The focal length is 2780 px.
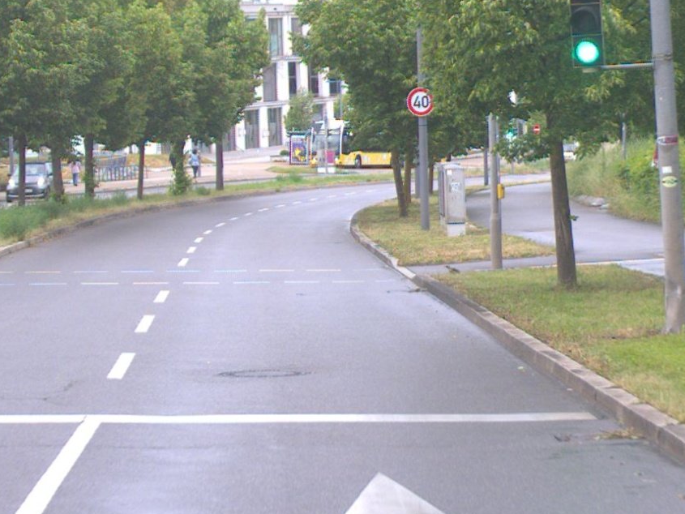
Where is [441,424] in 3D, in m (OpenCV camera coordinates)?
(0.58, 0.98, 16.33)

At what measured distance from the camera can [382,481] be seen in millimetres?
12992

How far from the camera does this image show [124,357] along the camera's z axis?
827 inches

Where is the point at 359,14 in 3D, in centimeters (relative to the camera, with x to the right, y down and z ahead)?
(41, -576, 6656)

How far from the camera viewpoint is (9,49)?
5959 cm

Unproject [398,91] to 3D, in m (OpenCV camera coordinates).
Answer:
(1.36, -4.00, 67.29)

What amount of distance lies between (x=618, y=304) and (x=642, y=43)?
4181mm

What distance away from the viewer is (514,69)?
29.2 m

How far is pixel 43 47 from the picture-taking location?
59.0 meters

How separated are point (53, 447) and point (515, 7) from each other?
49.0 ft

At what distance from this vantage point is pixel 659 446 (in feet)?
48.6

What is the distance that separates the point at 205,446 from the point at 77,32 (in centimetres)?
4585

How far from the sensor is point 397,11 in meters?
66.3

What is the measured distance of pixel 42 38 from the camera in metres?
59.1

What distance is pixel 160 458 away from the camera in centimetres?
1404

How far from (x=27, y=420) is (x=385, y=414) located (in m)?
2.11

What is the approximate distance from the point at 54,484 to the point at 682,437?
12.7 ft
